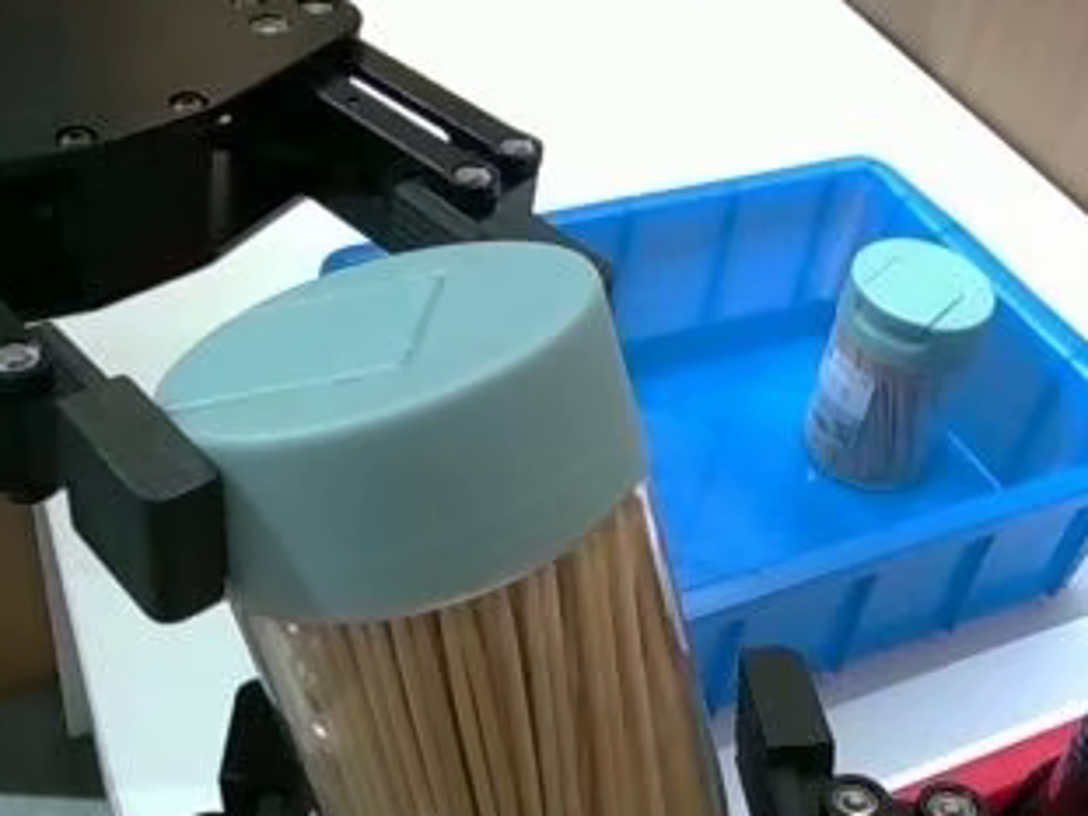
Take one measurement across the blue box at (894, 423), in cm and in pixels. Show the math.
Real size ≈ 17.9 cm
Endpoints: (812, 167), (958, 620)
Size in pixels = √((958 − 812)² + (620 − 167)²) = 476 px
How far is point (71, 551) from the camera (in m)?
0.45
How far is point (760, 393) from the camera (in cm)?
54.2
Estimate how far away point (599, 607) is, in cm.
14.4
